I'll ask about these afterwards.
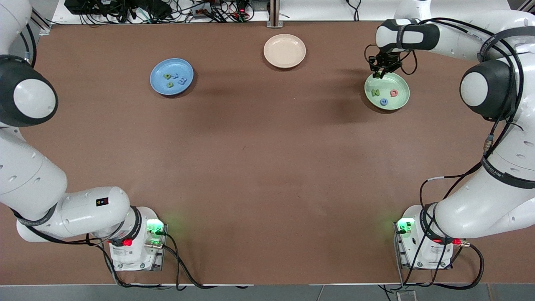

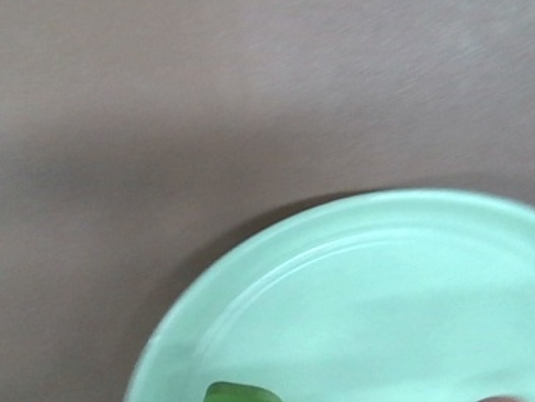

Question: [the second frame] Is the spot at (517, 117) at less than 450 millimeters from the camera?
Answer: Yes.

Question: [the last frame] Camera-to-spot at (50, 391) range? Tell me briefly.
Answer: 225 millimeters, roughly.

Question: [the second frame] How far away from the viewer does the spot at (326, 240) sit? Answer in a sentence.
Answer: The spot at (326, 240) sits about 204 millimeters away.

